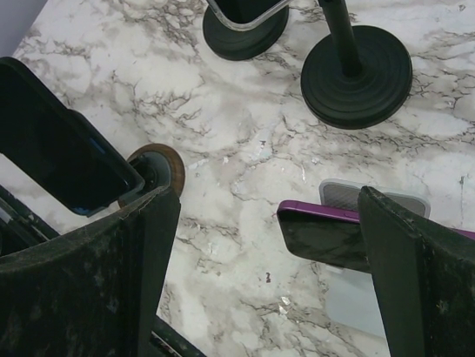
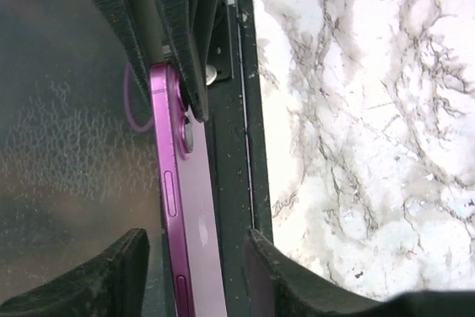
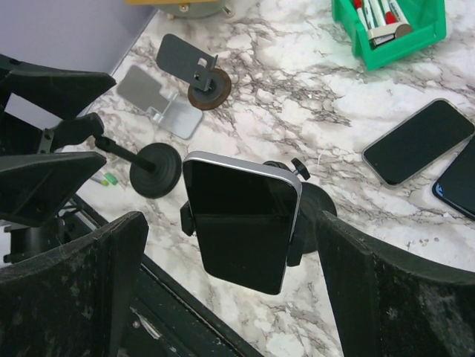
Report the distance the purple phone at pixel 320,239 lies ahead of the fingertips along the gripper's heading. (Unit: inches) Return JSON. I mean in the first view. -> {"result_in": 0.9}
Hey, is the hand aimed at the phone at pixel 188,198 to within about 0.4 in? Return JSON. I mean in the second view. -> {"result": false}
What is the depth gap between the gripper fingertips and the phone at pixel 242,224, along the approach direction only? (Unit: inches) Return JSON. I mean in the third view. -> {"result_in": 0.7}
